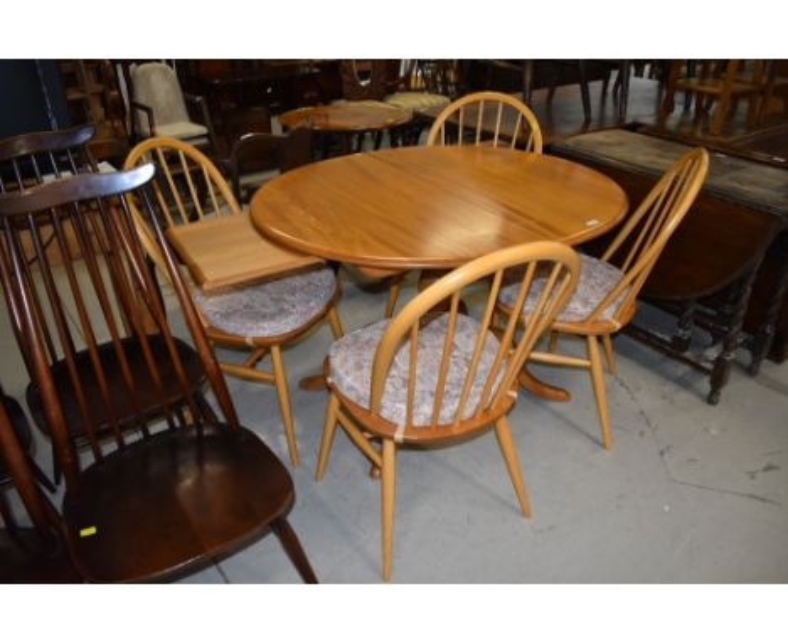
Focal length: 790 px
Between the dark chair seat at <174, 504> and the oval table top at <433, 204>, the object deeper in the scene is the oval table top.
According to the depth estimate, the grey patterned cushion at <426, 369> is 180 centimeters from the camera.
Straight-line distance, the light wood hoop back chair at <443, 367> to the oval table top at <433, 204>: 55 centimeters.
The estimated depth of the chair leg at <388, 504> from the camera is 181 centimeters.
